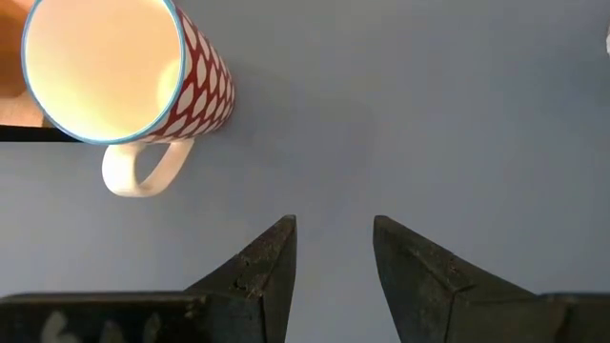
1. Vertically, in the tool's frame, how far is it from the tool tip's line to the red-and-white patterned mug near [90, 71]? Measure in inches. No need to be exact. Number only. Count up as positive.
+2
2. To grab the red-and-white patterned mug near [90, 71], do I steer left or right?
left
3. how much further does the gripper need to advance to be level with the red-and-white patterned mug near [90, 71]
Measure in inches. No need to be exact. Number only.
2
